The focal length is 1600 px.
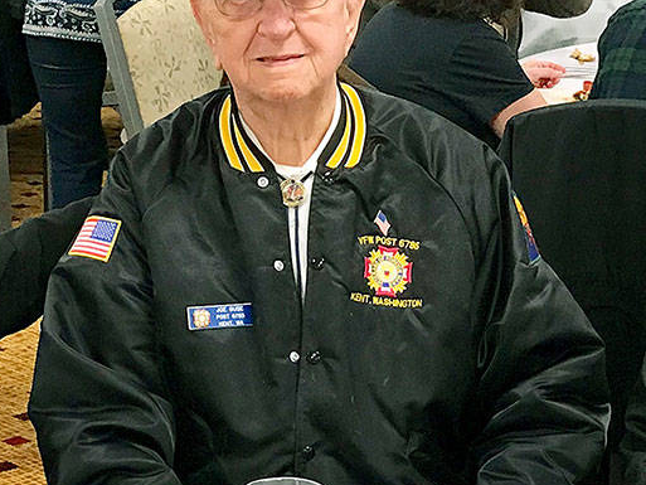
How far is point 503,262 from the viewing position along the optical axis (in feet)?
7.18

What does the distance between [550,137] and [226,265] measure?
881 millimetres

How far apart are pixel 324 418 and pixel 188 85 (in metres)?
1.79

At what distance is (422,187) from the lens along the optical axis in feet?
7.17

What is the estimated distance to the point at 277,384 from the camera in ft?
6.94

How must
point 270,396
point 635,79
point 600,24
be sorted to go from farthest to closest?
point 600,24 > point 635,79 > point 270,396

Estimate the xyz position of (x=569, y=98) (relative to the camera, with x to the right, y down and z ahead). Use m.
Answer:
(0.65, -0.38, 4.20)

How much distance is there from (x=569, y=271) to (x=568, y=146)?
0.23 metres

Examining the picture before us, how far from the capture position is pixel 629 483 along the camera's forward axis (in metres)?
2.15

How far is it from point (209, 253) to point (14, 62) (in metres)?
2.97

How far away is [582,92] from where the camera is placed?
4102mm

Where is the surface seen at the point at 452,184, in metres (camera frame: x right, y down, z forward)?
(0.18, -0.08, 2.20)

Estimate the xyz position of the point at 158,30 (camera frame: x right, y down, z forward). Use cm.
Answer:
(-38, -49, 370)

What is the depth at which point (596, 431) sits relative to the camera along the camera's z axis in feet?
7.01

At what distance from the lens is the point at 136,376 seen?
2108mm

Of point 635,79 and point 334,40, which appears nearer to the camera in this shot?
point 334,40

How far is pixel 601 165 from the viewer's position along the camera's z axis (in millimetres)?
2791

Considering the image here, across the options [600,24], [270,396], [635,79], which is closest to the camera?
[270,396]

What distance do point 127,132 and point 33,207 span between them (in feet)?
8.70

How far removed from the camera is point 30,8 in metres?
4.70

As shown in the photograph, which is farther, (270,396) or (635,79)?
(635,79)

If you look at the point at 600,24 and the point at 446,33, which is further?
the point at 600,24

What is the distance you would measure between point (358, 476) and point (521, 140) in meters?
0.93
